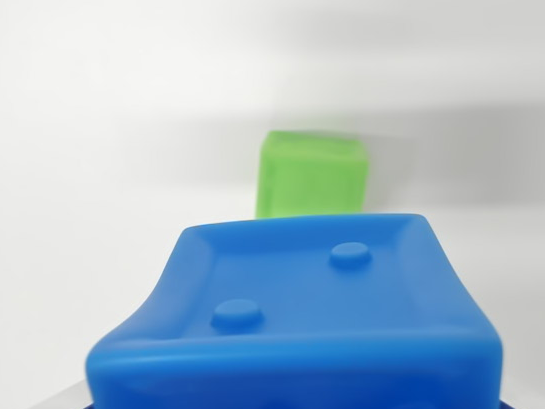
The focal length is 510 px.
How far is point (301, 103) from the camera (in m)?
0.291
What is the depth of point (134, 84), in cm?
28.9
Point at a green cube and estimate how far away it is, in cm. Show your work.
Pixel: (312, 174)
Opposite edges: (259, 173), (365, 180)
Apparent span = sqrt((365 - 259)^2 + (180 - 173)^2) = 106 px
Physical span ≈ 5.4 cm
Distance from the camera = focal length * physical span / apparent span = 510 * 5.4 / 106 = 26.0 cm
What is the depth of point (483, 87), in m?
0.288
